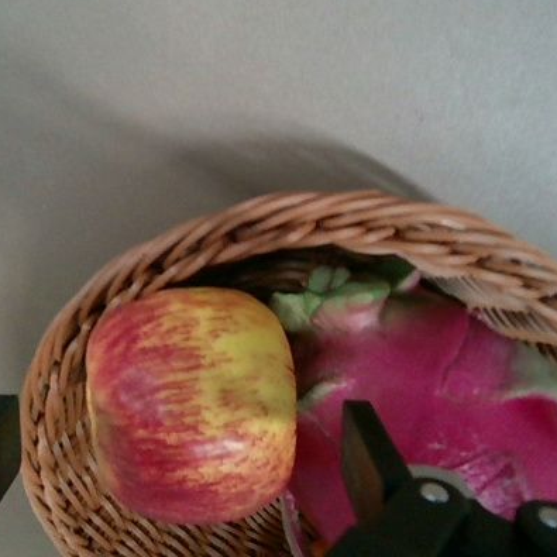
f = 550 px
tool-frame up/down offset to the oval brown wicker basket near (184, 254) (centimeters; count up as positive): 5
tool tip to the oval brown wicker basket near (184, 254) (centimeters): 6
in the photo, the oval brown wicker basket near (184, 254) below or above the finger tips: above
